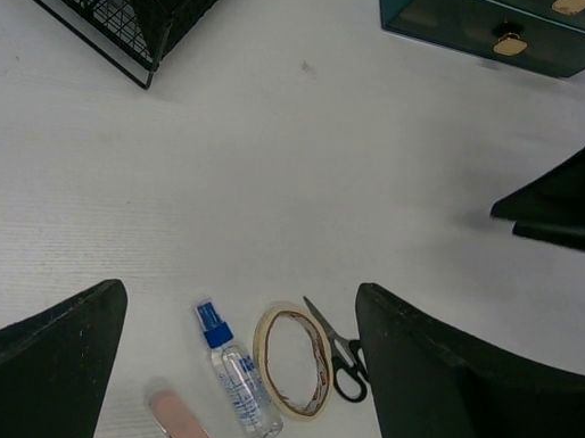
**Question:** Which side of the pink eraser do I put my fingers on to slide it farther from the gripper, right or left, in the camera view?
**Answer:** right

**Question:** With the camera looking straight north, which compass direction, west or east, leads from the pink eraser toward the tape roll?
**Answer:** east

